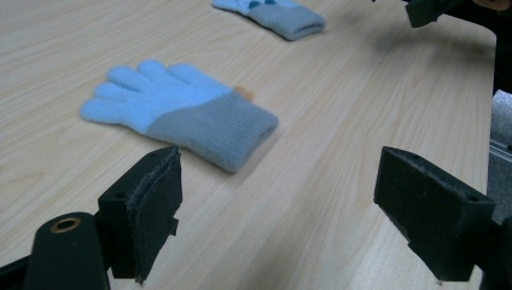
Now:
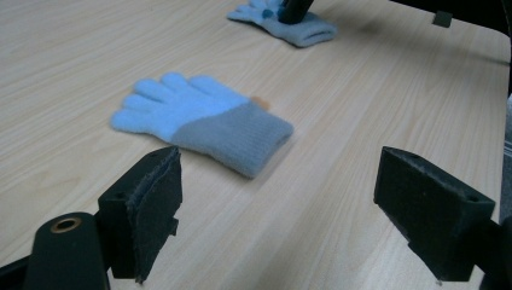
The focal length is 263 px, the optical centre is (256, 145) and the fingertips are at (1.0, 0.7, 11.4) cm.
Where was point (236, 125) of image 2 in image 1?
[218, 117]
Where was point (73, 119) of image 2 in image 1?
[37, 108]
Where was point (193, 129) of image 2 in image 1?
[171, 121]
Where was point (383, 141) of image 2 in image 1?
[371, 135]
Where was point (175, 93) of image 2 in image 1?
[153, 82]
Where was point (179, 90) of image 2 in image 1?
[157, 78]
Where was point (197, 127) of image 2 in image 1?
[175, 118]
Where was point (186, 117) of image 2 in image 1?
[164, 108]
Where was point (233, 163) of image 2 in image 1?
[214, 157]
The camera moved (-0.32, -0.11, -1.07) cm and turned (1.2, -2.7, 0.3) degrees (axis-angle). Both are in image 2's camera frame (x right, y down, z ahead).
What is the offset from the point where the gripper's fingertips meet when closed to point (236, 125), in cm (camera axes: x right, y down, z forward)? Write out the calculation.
Same point in image 1: (218, 117)
Lens distortion: small
Without the rotation = (218, 117) rotated by (-1.2, 2.7, -0.3) degrees = (231, 123)
Shift in x = 231 − 236 = -5 px, too small to triangulate
Depth by eye ≈ 18.9 cm
Right of the camera = (x − centre x) × depth / focal length = (236 − 256) × 18.9 / 263 = -1.4 cm
Down from the camera = (y − centre y) × depth / focal length = (125 − 145) × 18.9 / 263 = -1.4 cm
Offset = (right, down, depth) − fingertips = (-1.4, -1.4, 18.9) − (1.0, 0.7, 11.4) = (-2.4, -2.1, 7.5) cm
Would closing now pinch that exact spot? no
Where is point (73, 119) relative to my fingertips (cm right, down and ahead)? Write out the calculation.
Same point in image 1: (37, 108)
Lens distortion: small
Without the rotation = (37, 108) rotated by (-1.2, 2.7, -0.3) degrees = (58, 116)
Shift in x = 58 − 73 = -15 px
Pixels from centre = 58 − 256 = -198 px
Depth = (focal length × move right − pixels from centre × move ahead) / shift = (263 × (-0.32) − (-198) × (-1.07)) / (-15) = (-84.16 − 211.86) / (-15) = -296.02 / (-15) = 19.7 cm
Right of the camera ≈ -13.9 cm
Down from the camera ≈ -2.0 cm
Offset = (right, down, depth) − fingertips = (-13.9, -2.0, 19.7) − (1.0, 0.7, 11.4) = (-14.9, -2.7, 8.3) cm
Would closing now pinch that exact spot? no
